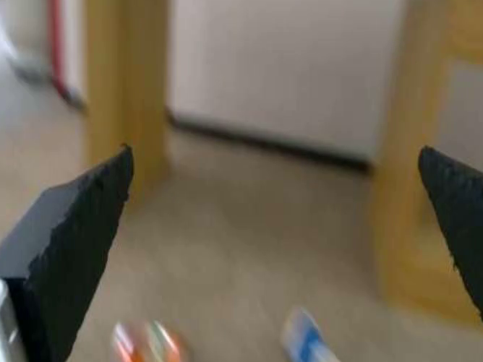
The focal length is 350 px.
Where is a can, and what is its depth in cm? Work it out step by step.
Pixel: (151, 354)
Endpoints: (114, 357), (188, 354)
Size in pixels = √((188 - 114)² + (357 - 354)²) = 74 px
Actual size ≈ 10.7 cm
Depth = focal length × actual size / size in pixels = 350 × 10.7 / 74 = 50.6 cm
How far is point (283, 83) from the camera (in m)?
1.255
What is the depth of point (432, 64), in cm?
61.9
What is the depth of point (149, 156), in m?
1.019
